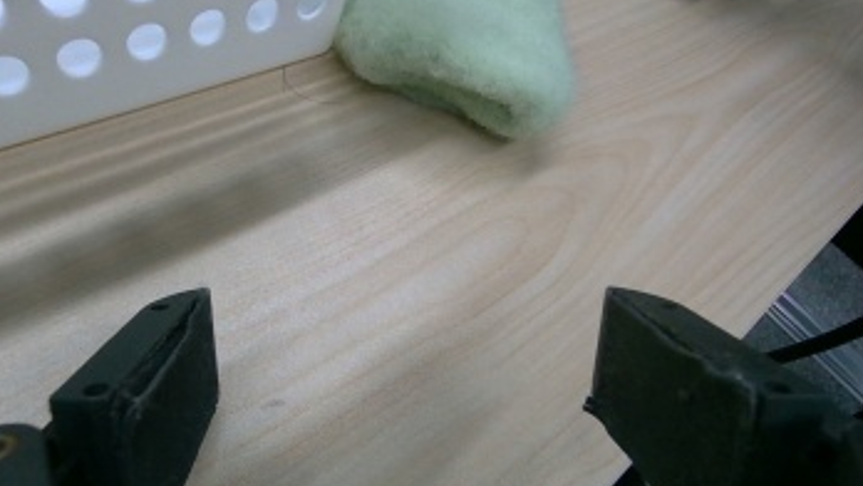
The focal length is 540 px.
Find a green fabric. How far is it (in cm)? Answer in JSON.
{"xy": [457, 43], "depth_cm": 14.1}
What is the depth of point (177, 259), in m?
0.121
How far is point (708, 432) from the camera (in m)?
0.068
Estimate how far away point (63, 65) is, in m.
0.113
